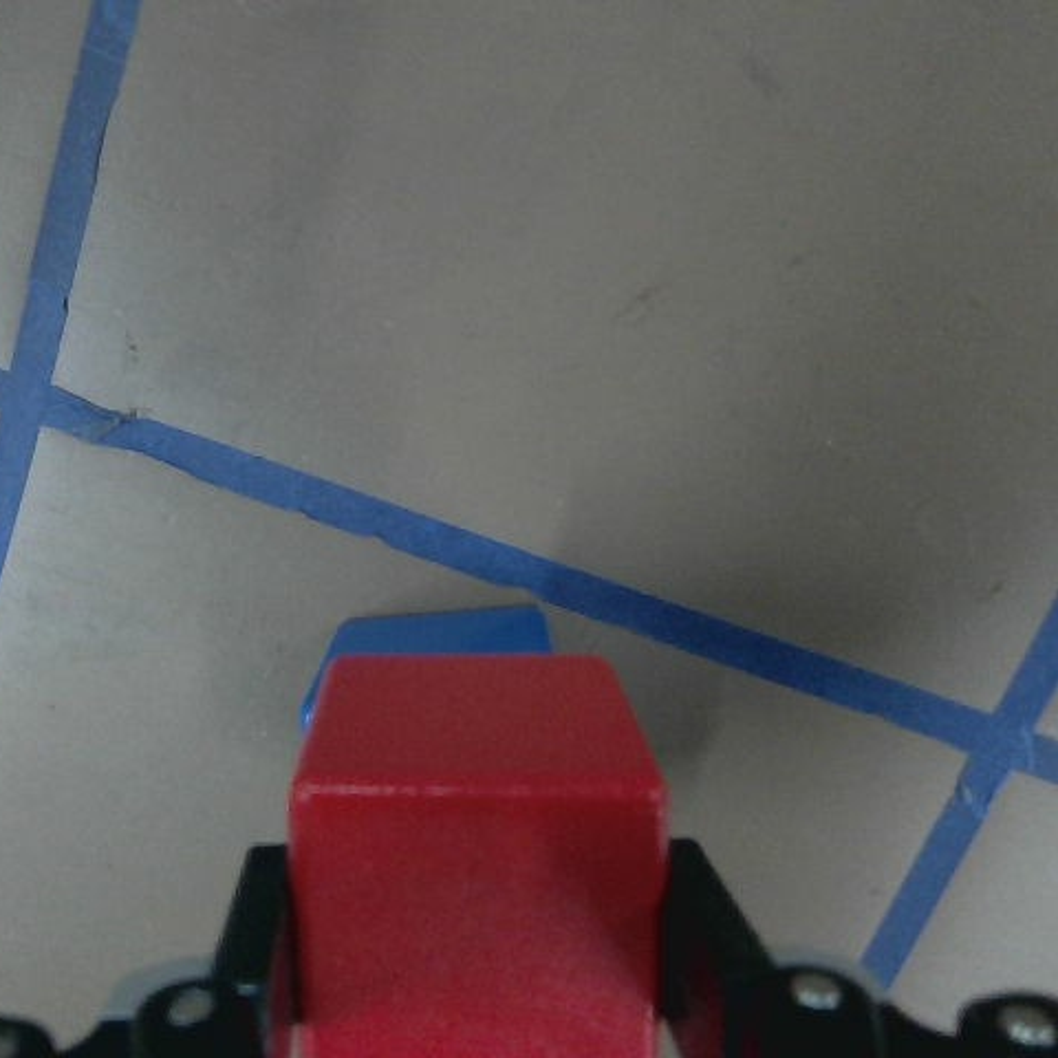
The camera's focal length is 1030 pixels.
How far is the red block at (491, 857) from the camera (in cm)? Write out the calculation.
Physical size ≈ 5.1 cm
Edge pixels: (292, 857), (664, 857)
Apparent size = 664 - 292 = 372 px
Depth = focal length · physical size / apparent size = 1030 · 5.1 / 372 = 14.1 cm
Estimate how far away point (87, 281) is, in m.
0.228
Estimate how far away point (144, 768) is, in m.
0.255
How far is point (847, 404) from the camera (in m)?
0.220
